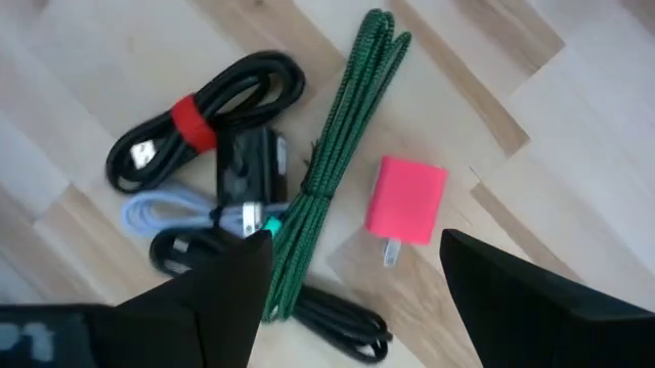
If a scanner moves across this frame right to left, which of the pink charger or the black plug gets scanned earlier? the pink charger
Which should a helper touch first if told to work through the objects from right to left in this photo, the black plug or the pink charger? the pink charger
